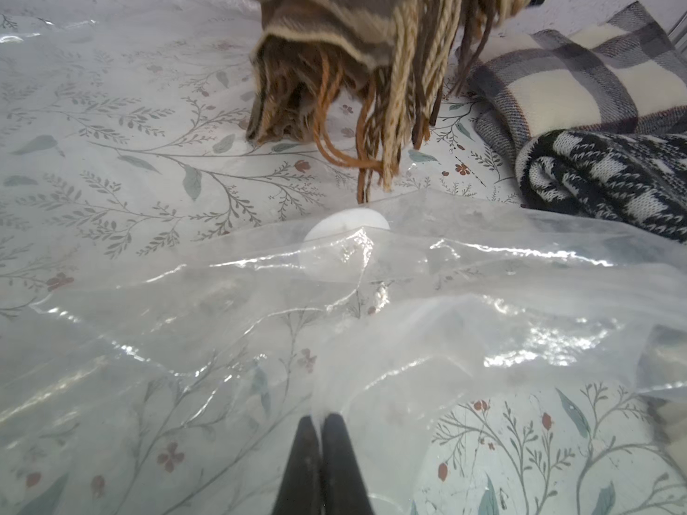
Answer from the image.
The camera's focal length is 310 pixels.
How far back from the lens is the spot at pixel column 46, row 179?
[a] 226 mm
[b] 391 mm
a
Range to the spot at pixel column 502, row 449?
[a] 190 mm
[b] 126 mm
a
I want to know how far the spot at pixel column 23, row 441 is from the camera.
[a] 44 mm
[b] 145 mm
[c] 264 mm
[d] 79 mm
b
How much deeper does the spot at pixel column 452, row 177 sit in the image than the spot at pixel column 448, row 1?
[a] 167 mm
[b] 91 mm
a
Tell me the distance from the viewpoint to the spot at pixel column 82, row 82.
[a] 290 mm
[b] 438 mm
a
